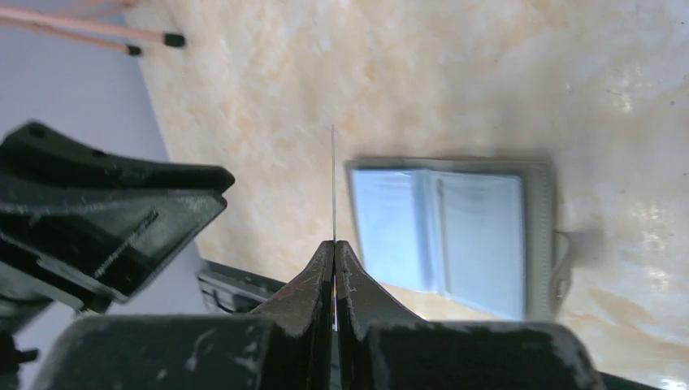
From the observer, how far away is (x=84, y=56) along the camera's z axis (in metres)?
0.667

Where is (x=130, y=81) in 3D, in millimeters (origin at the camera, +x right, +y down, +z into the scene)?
(-441, -238, 715)

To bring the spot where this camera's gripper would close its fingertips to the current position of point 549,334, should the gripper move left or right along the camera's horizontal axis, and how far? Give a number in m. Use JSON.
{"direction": "right", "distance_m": 0.023}

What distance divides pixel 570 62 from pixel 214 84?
0.416m

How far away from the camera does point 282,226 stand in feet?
1.424

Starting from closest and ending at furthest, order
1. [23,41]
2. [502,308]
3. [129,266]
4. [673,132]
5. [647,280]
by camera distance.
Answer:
[673,132]
[647,280]
[129,266]
[502,308]
[23,41]

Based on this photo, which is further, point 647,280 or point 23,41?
point 23,41

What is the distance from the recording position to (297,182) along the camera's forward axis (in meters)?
0.378

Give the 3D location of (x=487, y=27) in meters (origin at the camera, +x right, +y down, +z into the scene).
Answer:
(0.079, -0.094, 0.193)

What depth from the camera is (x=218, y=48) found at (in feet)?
1.395

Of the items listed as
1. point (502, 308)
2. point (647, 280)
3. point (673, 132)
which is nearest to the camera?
point (673, 132)

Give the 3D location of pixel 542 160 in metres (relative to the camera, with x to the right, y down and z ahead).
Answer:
(0.108, -0.020, 0.191)

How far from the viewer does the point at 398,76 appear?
24.5 cm

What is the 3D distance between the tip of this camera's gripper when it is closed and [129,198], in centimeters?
11.3

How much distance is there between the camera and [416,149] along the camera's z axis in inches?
9.90

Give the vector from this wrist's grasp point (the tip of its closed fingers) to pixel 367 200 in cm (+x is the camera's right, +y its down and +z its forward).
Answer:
(2.2, -1.8, 12.8)

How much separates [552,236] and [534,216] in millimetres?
16

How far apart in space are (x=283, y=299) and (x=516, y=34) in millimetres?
181

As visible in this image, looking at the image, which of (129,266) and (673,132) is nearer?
(673,132)

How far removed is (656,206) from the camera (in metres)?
0.160

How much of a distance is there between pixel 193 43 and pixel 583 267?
506 mm

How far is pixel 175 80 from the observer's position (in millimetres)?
558

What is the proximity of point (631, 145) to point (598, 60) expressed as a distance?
42mm

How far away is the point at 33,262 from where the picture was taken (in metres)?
0.182

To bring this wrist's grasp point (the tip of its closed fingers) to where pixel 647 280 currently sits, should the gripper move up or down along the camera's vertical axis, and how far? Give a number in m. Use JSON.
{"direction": "down", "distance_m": 0.020}

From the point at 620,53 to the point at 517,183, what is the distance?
0.073 meters

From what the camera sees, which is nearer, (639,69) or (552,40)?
(639,69)
